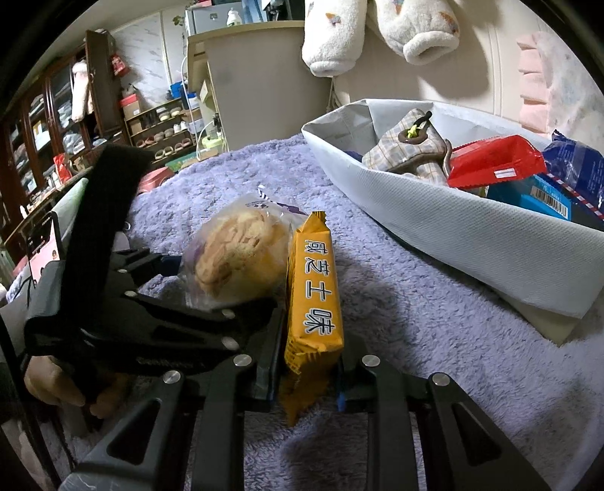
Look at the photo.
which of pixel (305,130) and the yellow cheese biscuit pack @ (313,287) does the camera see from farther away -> pixel (305,130)
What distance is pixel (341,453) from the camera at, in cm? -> roughly 8.4 cm
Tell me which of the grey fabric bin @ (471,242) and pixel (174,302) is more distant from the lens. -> pixel (174,302)
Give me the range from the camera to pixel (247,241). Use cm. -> roughly 16.3 cm
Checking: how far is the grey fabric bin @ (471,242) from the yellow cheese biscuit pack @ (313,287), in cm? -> roughly 9.1 cm
